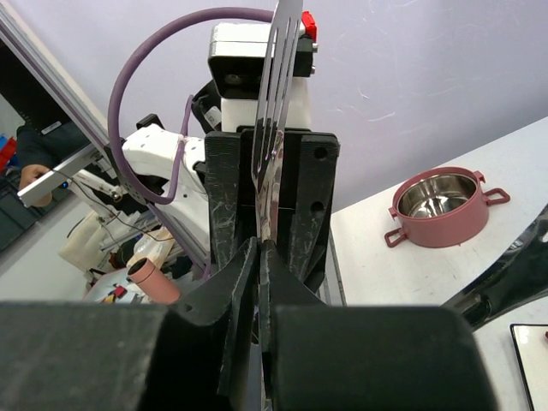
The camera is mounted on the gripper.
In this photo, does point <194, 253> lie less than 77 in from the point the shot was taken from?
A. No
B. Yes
B
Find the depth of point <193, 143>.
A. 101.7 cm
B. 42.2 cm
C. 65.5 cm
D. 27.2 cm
B
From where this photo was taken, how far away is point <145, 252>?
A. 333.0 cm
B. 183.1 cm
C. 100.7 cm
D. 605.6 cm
C
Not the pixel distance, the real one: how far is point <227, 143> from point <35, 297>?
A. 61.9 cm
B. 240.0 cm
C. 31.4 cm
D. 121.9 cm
B
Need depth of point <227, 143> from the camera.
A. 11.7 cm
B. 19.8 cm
B
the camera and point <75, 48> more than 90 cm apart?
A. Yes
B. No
B
